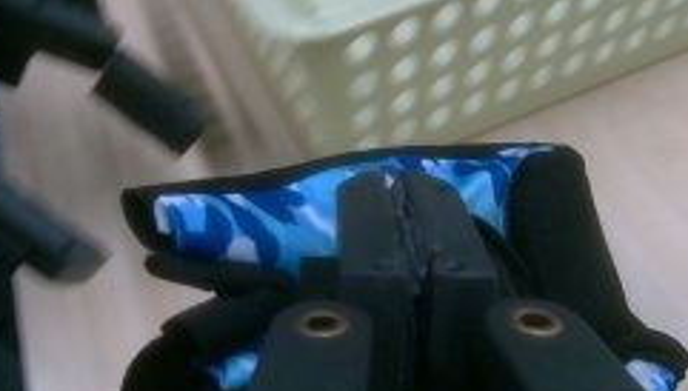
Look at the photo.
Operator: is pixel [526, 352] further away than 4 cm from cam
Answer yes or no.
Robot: Yes
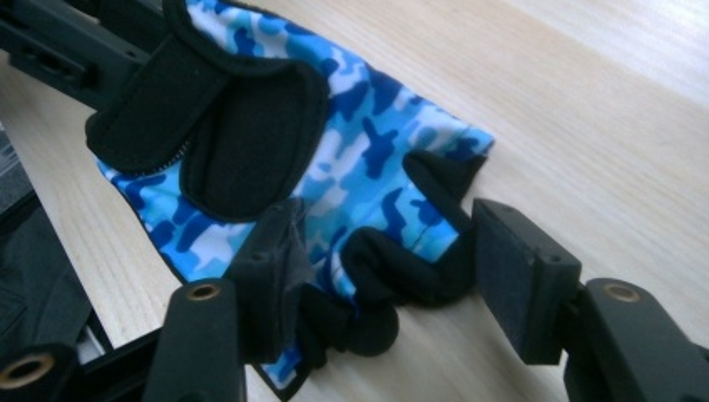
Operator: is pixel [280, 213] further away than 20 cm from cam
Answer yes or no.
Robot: No
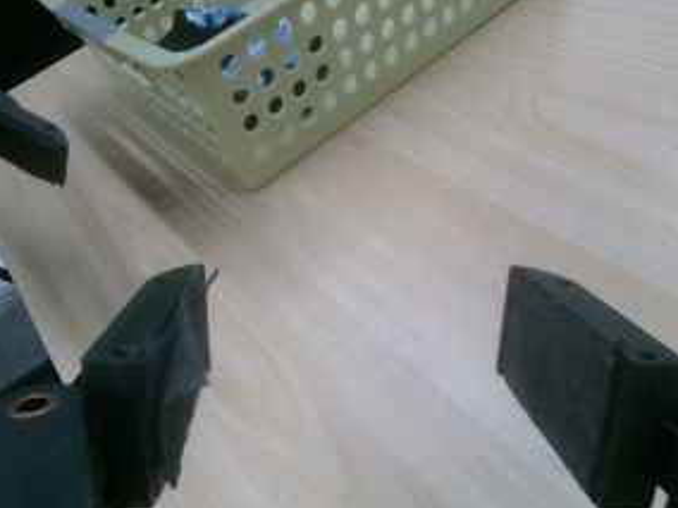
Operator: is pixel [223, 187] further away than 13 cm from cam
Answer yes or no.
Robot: Yes
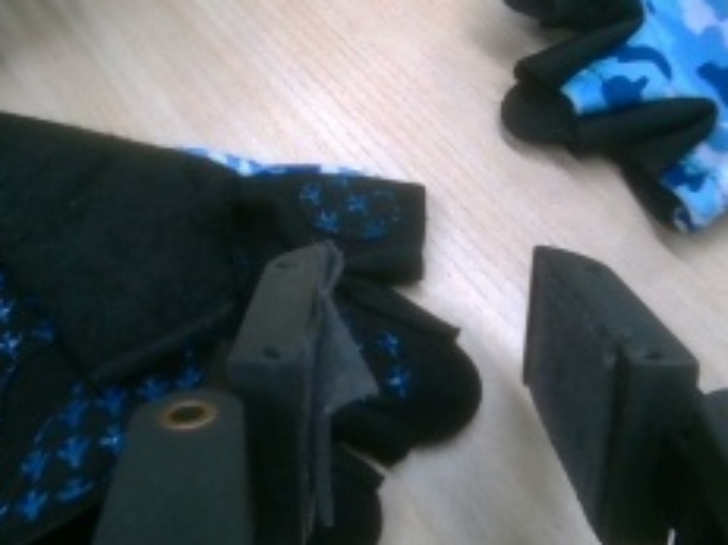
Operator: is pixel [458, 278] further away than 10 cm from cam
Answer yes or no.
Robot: Yes
